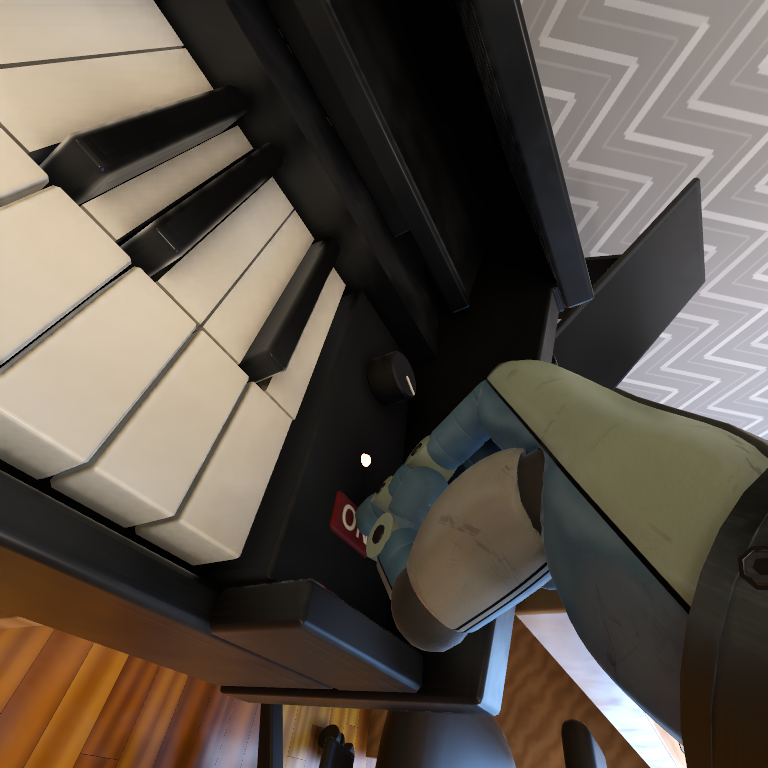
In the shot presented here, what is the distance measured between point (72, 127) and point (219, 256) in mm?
48

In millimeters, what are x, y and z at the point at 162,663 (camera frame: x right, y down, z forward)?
(-83, 105, 147)

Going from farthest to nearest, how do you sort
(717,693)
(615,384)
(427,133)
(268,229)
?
(615,384) > (427,133) > (268,229) > (717,693)

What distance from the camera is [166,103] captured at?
137mm

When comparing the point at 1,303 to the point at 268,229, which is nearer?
the point at 1,303

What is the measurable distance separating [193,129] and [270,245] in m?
0.047

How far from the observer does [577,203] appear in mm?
511

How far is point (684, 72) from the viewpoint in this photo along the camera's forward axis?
0.414 metres

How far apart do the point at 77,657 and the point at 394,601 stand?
0.783 m

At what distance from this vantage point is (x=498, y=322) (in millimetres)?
250

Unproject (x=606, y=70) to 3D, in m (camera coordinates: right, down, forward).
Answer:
(0.238, -0.336, 0.420)

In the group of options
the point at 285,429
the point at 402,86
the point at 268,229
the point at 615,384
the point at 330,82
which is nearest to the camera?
the point at 285,429

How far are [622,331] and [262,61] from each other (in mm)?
354

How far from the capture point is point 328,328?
0.621 ft

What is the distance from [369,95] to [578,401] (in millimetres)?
199

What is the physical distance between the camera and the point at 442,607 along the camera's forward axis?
0.258 feet

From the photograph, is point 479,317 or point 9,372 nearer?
point 9,372

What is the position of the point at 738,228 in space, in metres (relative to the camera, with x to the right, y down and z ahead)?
(0.460, -0.202, 0.509)

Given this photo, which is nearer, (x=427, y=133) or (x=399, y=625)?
(x=399, y=625)

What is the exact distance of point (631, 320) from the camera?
1.219 ft

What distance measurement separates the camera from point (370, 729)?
108.8 cm

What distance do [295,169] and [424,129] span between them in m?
0.114

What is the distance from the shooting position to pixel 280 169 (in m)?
0.189
